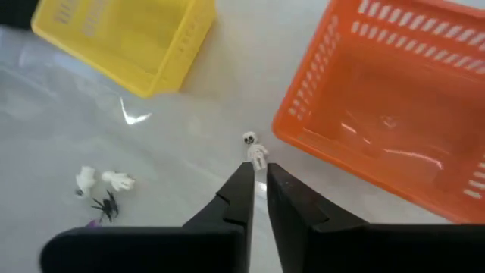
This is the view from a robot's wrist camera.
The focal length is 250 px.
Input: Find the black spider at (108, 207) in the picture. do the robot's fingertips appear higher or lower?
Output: Higher.
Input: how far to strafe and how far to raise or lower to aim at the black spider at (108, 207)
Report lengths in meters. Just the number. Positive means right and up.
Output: -0.157, -0.113
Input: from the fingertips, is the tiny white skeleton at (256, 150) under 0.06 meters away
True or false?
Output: False.
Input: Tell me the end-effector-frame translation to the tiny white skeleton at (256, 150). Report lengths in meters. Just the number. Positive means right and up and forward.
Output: 0.003, -0.037, 0.115
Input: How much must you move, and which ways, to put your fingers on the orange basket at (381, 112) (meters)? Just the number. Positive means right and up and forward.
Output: 0.102, 0.003, 0.098
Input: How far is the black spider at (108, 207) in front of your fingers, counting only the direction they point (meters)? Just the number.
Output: 0.131
